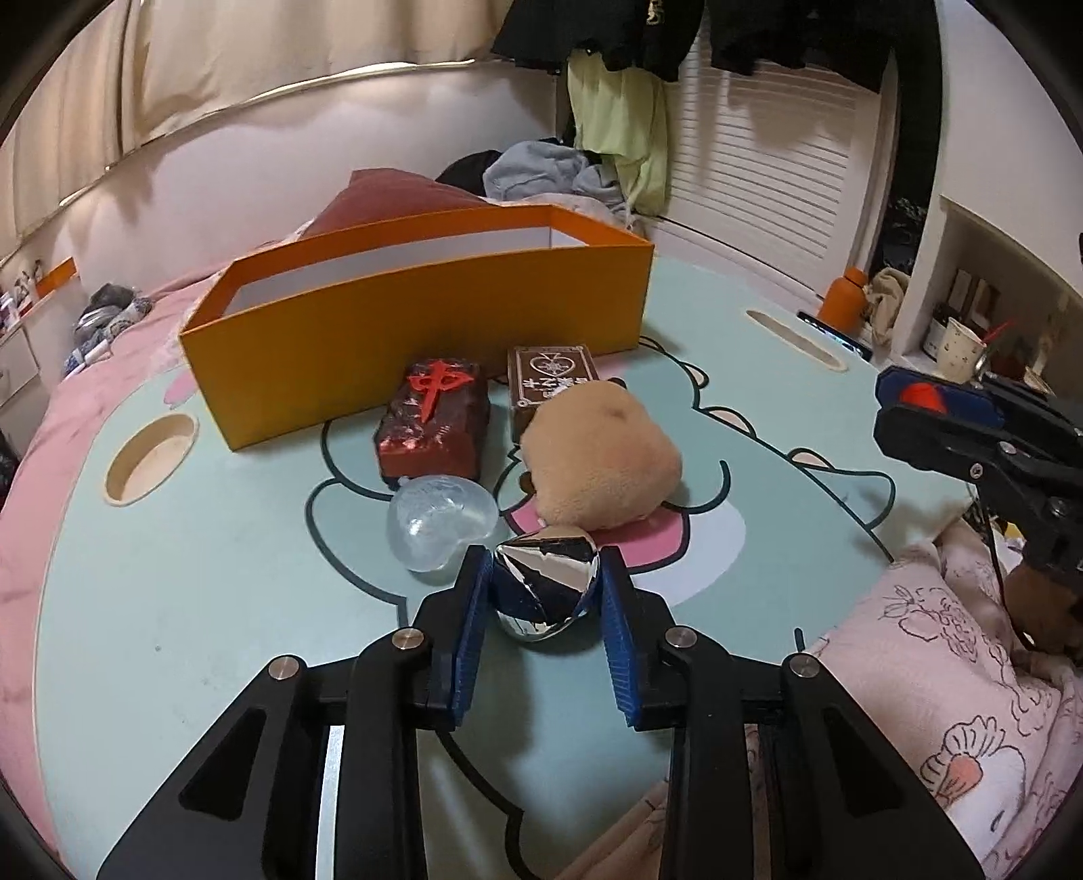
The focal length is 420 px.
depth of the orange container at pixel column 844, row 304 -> 538 millimeters.
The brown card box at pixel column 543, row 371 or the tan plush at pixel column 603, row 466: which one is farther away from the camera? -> The brown card box.
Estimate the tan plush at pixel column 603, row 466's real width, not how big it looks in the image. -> 49 millimeters.
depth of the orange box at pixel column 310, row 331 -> 151 millimeters.
